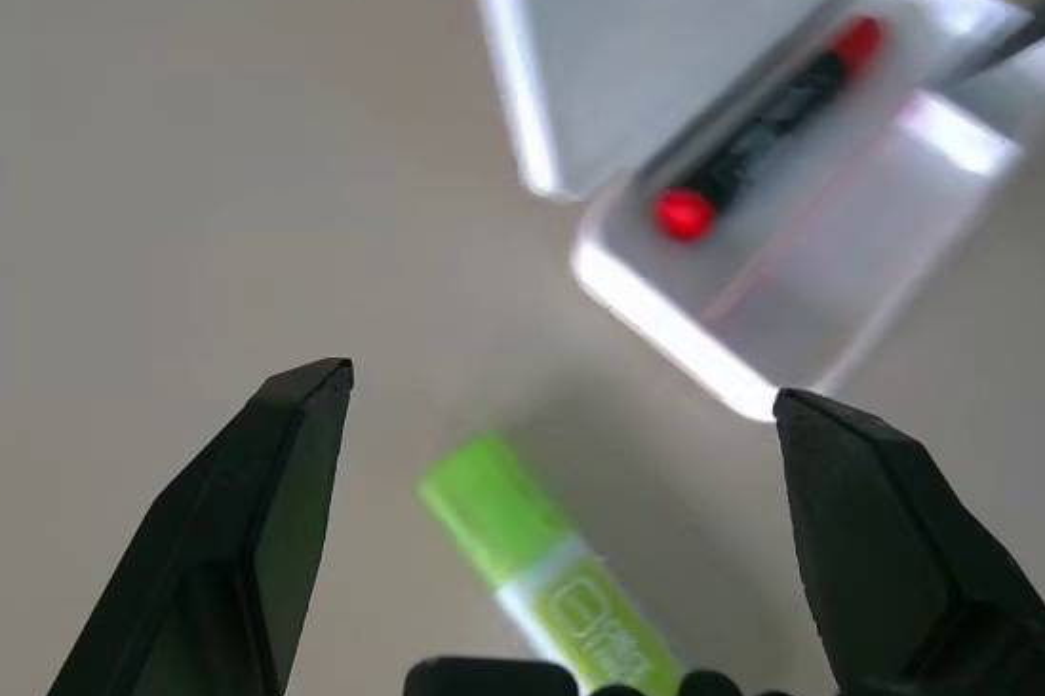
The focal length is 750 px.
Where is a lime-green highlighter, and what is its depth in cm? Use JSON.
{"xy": [511, 531], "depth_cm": 17.6}
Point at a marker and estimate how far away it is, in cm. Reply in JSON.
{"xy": [690, 208], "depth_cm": 21.6}
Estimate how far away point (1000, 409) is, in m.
0.213
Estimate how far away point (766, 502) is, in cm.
19.8
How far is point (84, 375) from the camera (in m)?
0.199
